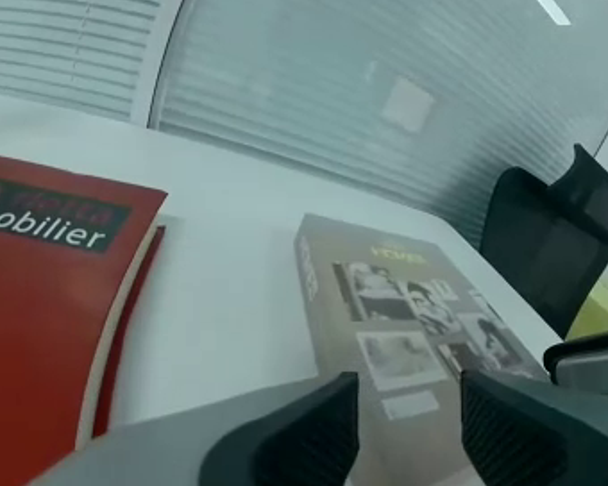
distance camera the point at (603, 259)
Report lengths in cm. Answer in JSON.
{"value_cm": 45.2}
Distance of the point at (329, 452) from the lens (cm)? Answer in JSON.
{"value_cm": 7.5}
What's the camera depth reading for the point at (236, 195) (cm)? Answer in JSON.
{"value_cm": 34.5}
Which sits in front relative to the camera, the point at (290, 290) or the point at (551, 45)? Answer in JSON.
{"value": "point at (290, 290)"}
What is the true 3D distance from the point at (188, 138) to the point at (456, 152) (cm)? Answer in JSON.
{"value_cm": 52.1}
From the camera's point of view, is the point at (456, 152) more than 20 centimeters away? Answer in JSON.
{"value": true}
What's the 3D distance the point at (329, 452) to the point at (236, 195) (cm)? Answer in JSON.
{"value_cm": 31.0}
